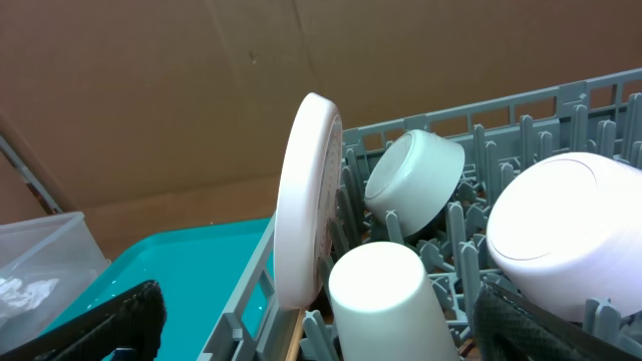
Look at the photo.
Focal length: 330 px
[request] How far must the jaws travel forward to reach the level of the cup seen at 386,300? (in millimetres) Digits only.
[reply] 56
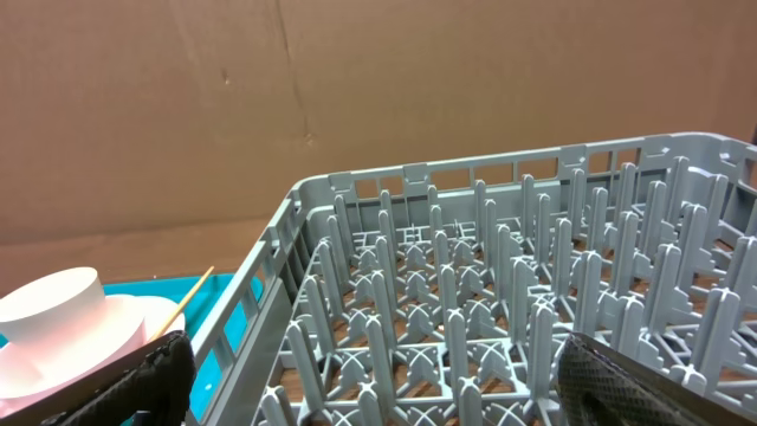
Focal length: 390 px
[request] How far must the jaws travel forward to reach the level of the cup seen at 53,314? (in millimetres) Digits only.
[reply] 170
